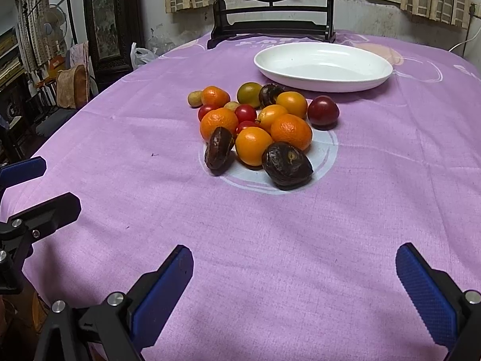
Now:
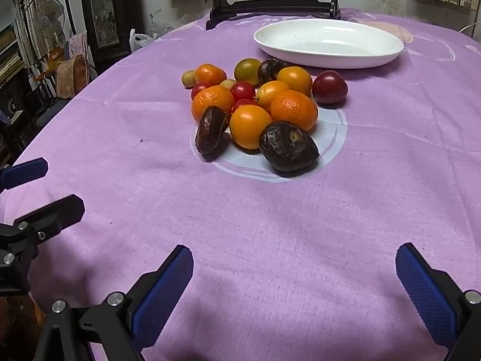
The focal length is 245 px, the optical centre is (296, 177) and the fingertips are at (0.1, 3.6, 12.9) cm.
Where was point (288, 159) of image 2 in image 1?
[287, 175]
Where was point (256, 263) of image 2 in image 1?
[260, 261]
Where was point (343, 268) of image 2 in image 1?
[333, 265]
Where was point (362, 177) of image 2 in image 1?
[350, 191]
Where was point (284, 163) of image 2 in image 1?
[284, 178]
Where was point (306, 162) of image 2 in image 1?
[302, 177]
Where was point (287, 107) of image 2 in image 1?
[286, 130]
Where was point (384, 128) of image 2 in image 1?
[371, 148]
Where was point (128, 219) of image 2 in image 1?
[145, 225]
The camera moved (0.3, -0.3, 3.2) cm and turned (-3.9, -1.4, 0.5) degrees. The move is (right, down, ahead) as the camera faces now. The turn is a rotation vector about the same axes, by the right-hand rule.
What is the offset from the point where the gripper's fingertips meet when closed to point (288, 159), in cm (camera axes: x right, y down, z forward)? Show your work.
Same point in image 1: (287, 175)
Lens distortion: small
Corrected for the turn = (287, 175) rotated by (3.9, 1.4, -0.5) degrees = (293, 158)
Shift in x = 293 - 288 = 5 px, too small to triangulate
Depth ≈ 18.2 cm
Right of the camera = (x - centre x) · depth / focal length = (288 - 296) · 18.2 / 245 = -0.6 cm
Down from the camera = (y - centre y) · depth / focal length = (159 - 177) · 18.2 / 245 = -1.3 cm
Offset = (right, down, depth) - fingertips = (-0.6, -1.3, 18.2) - (0.1, 3.6, 12.9) = (-0.7, -4.9, 5.3) cm
If I closed now, would that point be between the fingertips? no
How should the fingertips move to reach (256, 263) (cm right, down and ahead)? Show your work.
Same point in image 1: (260, 261)
Lens distortion: small
Corrected for the turn = (260, 261) rotated by (3.9, 1.4, -0.5) degrees = (267, 243)
Shift in y = 243 - 263 = -20 px
Pixels from centre = 243 - 177 = 66 px
Depth = (focal length · move down - pixels from centre · move ahead) / shift = (245 · (-0.3) - 66 · 3.2) / (-20) = (-73.5 - 211.2) / (-20) = -284.7 / (-20) = 14.2 cm
Right of the camera ≈ -2.4 cm
Down from the camera ≈ 5.3 cm
Offset = (right, down, depth) - fingertips = (-2.4, 5.3, 14.2) - (0.1, 3.6, 12.9) = (-2.5, 1.7, 1.3) cm
If I closed now, would that point be between the fingertips? no
